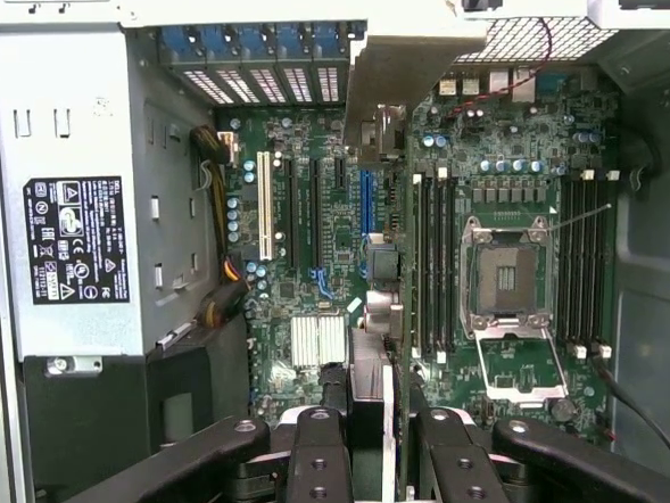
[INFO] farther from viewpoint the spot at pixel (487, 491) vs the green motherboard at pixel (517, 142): The green motherboard at pixel (517, 142)
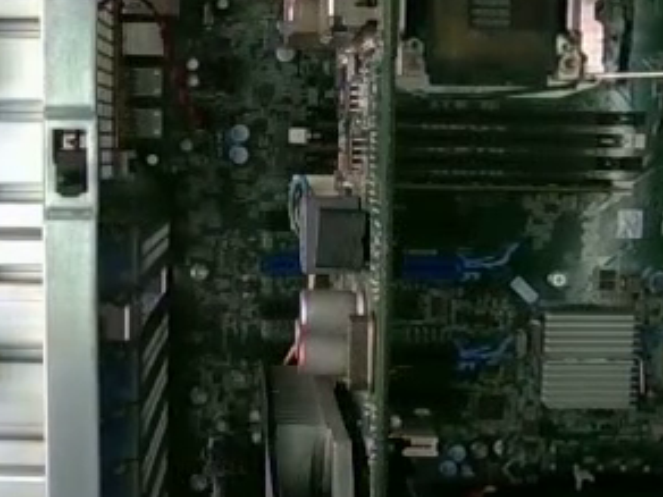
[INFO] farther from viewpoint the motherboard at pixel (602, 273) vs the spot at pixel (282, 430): The motherboard at pixel (602, 273)
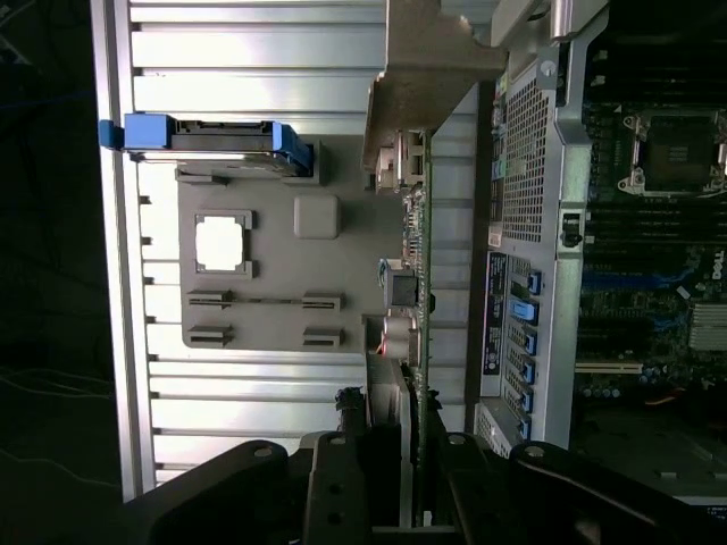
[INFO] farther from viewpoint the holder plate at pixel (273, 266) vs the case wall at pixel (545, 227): The holder plate
